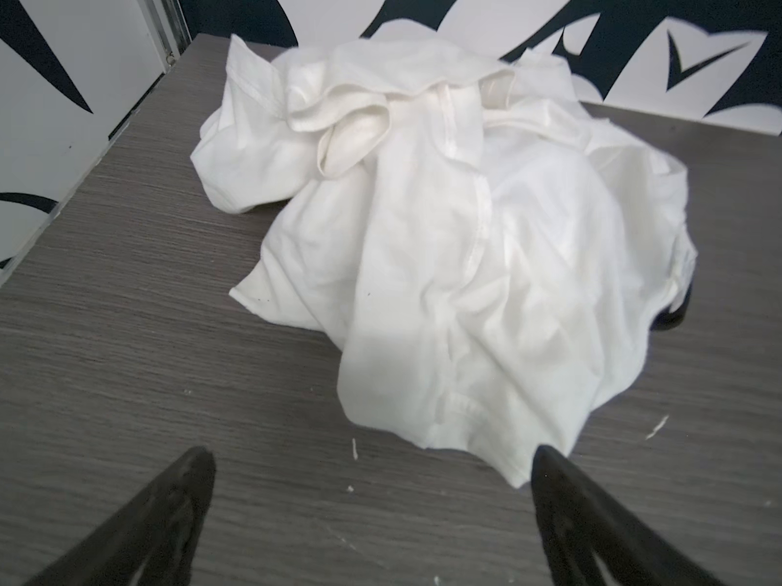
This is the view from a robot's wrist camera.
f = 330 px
how far should the hand go to the side and up or down to be in front of the off-white garment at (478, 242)
Answer in inches. Positive means left and up.
=> -2.0, +1.5
How far does the hand have to reach forward to get level with the off-white garment, in inches?
=> 2.9
